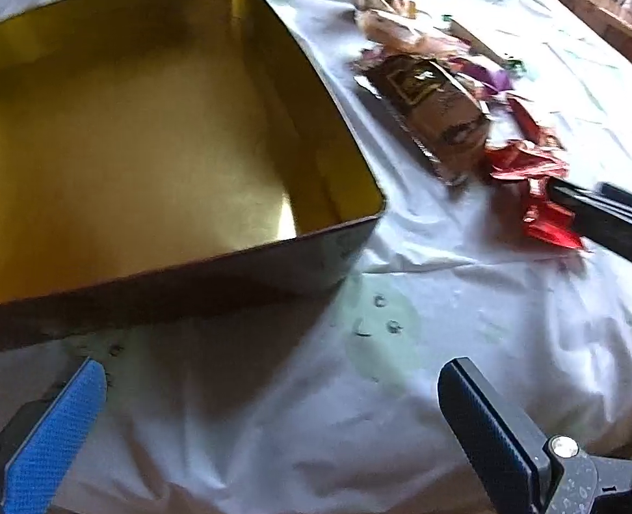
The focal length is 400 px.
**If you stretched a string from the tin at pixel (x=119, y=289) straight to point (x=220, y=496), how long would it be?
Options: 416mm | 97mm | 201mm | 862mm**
97mm

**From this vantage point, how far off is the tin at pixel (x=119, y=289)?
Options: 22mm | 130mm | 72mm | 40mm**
130mm

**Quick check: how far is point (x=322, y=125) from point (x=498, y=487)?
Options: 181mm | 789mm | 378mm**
181mm

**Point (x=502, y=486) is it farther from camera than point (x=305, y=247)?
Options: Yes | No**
No

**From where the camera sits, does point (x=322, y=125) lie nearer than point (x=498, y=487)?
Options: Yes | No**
No

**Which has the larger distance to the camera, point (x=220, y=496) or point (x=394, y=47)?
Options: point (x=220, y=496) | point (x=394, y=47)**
point (x=394, y=47)

